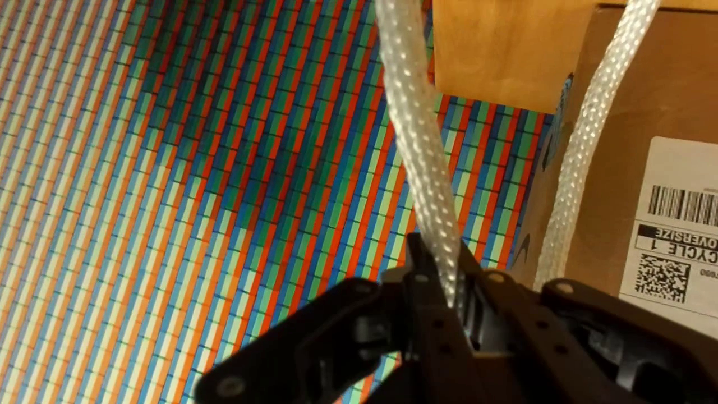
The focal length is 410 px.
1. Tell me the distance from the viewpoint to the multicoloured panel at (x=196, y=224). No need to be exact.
76 cm.
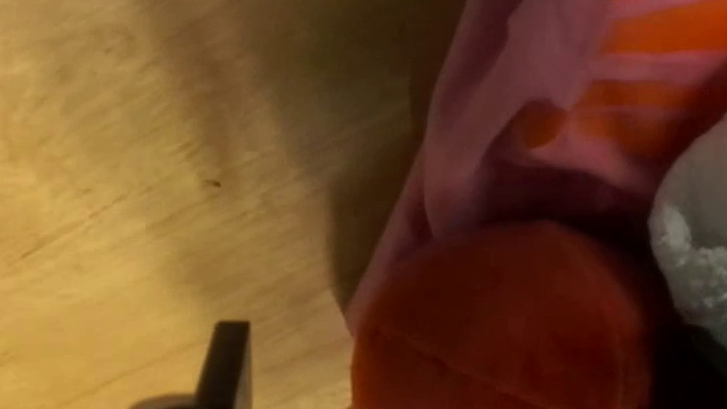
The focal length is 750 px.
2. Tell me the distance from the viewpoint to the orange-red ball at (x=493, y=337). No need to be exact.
15 cm.
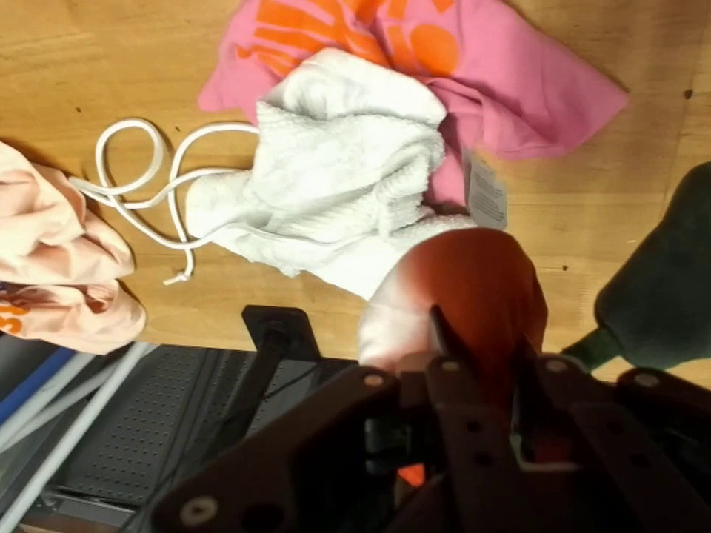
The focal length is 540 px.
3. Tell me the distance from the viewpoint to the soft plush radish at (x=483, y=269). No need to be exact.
16 cm.
